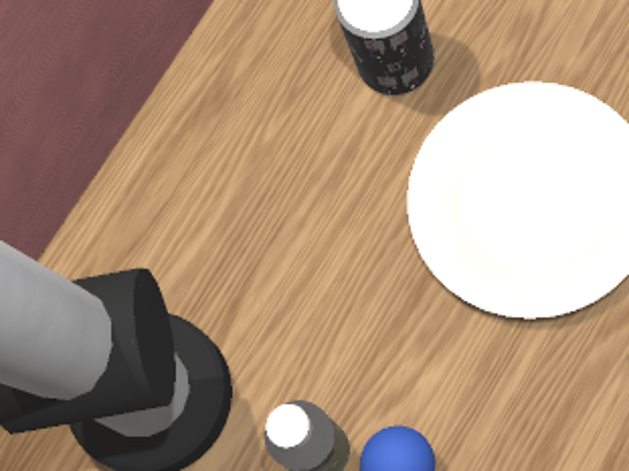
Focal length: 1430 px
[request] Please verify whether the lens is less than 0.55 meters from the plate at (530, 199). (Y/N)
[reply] N.
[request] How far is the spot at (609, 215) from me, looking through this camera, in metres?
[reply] 1.123 meters.
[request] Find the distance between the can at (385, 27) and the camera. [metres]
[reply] Estimated at 1.079 meters.
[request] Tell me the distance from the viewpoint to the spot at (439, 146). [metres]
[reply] Around 1.158 meters.
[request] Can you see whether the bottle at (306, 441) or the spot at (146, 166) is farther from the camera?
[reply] That would be the spot at (146, 166).
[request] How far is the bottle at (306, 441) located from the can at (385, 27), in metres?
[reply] Just about 0.315 meters.
